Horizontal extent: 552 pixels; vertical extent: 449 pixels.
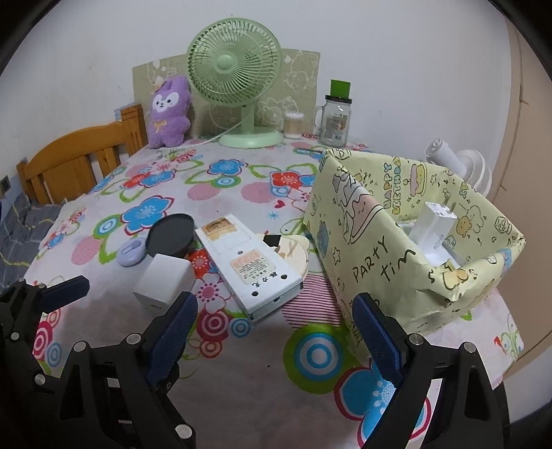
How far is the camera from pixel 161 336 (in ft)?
0.23

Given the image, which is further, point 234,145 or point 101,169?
point 101,169

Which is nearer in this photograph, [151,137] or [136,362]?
[136,362]

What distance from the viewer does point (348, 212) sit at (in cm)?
13.2

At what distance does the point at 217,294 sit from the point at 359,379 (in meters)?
0.14

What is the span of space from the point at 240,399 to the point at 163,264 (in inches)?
4.90

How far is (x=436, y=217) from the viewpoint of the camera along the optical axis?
0.565 ft

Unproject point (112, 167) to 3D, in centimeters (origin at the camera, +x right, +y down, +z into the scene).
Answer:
(-59.7, -25.5, 58.8)

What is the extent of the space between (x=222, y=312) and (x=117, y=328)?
10.0 centimetres

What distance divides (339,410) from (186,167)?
1.452 feet

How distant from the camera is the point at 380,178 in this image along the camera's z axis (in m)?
0.20

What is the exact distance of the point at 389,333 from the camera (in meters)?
0.07

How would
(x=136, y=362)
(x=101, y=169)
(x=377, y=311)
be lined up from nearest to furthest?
(x=136, y=362), (x=377, y=311), (x=101, y=169)

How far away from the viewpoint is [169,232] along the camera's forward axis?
0.21 metres

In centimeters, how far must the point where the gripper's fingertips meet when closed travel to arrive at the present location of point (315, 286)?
6.6

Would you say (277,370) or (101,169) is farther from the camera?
(101,169)

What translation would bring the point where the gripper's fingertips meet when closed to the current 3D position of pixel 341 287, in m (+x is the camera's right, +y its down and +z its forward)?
(0.049, 0.001, 0.022)

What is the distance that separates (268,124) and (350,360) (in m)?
0.65

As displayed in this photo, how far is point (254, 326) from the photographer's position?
154mm

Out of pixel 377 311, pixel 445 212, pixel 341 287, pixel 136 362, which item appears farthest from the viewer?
pixel 445 212

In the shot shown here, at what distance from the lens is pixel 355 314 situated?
0.11 meters

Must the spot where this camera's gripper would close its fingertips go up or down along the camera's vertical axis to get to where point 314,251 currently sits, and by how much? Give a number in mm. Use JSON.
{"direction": "up", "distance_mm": 21}

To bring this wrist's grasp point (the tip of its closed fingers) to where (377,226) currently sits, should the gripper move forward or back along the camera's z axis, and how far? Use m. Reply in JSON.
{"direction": "back", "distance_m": 0.026}

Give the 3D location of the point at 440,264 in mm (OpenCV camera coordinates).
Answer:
(197, 33, 194)

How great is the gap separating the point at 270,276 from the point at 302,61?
0.64 metres

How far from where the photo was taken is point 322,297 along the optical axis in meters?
0.18

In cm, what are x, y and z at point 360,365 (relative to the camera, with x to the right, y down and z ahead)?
(6.4, 9.5, 12.7)
